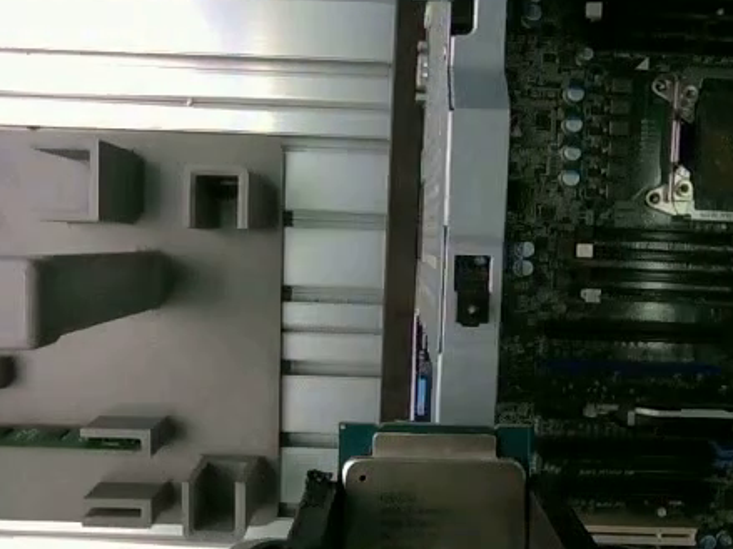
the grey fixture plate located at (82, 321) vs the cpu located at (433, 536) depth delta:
10.3 cm
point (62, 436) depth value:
34.4 cm
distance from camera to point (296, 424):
35.8 cm
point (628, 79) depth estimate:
32.0 cm
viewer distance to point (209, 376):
35.2 cm
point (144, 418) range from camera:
35.3 cm
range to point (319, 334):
35.4 cm
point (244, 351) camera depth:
35.1 cm
